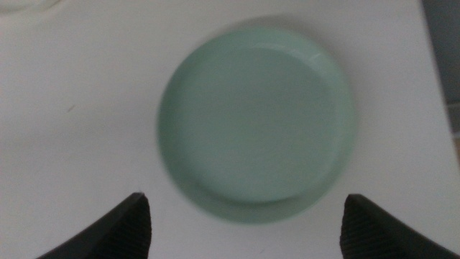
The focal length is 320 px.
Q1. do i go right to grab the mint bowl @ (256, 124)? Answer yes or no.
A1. yes

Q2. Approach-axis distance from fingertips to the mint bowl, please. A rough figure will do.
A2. 8 inches

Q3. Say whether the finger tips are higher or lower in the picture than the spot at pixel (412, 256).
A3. higher

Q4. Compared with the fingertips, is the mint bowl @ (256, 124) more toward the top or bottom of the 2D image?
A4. top

